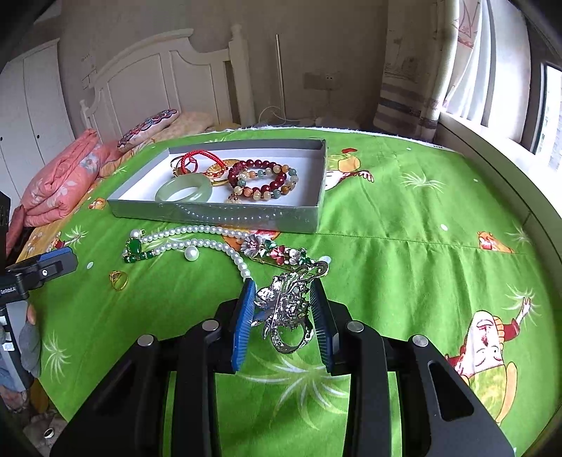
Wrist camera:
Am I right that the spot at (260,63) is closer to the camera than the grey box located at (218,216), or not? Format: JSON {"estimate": false}
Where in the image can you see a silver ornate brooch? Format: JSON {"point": [288, 309]}
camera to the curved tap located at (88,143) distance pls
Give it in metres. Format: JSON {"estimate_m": null}
